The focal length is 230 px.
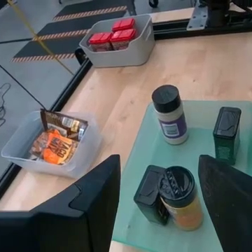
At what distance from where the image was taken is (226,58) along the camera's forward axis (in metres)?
0.54

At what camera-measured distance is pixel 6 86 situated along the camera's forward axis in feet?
9.13

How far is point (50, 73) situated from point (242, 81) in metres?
2.46

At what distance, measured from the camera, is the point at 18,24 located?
13.897ft

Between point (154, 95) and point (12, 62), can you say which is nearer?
point (154, 95)

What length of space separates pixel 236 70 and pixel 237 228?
0.51 metres

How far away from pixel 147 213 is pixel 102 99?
13.92 inches

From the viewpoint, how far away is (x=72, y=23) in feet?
11.17

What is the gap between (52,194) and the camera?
44.9 cm

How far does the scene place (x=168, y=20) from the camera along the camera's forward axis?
733mm

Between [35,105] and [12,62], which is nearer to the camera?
[35,105]

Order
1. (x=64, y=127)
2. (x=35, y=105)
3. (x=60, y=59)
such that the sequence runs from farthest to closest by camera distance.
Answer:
(x=60, y=59) → (x=35, y=105) → (x=64, y=127)

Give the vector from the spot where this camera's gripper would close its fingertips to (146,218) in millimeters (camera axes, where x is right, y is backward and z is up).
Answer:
(17, -247, -127)

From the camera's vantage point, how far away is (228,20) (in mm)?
595

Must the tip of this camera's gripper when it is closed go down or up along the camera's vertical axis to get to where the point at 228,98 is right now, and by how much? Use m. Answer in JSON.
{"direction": "up", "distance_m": 0.076}

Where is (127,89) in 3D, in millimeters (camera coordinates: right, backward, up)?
(3, -586, 93)

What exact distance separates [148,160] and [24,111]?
2147 millimetres

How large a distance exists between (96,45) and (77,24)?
9.912 feet

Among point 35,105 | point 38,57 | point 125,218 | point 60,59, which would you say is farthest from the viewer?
point 38,57

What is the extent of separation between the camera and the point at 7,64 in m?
3.21

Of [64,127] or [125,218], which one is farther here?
[64,127]

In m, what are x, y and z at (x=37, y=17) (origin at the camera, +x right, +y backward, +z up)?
(-1.595, -4.166, 1.966)

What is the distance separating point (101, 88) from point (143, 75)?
4.73 inches

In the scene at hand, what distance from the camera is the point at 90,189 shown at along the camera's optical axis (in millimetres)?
71

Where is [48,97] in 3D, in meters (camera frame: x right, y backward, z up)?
(-0.770, -2.307, 0.283)

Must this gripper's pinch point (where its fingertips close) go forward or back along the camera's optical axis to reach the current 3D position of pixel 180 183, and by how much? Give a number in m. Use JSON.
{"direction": "forward", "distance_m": 0.151}

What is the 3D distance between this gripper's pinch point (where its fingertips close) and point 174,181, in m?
0.17
